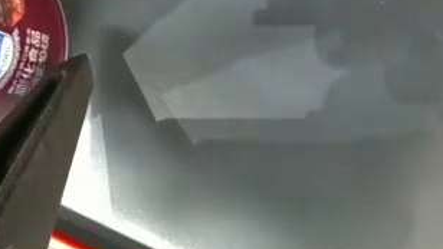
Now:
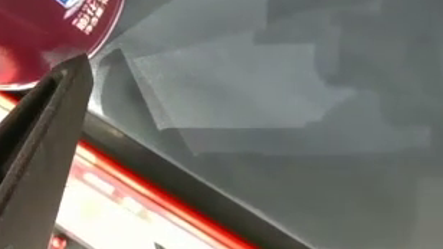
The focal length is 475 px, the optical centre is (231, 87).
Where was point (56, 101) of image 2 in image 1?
on the gripper
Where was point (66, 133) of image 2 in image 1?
on the gripper
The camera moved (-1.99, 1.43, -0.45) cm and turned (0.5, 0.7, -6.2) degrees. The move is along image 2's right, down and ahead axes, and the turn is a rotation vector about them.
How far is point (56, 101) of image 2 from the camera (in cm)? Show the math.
Match in image 1: it moves with the camera, so can't triangulate
Depth ≈ 10.5 cm
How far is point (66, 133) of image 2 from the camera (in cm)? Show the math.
Match in image 1: it moves with the camera, so can't triangulate
Depth ≈ 11.0 cm
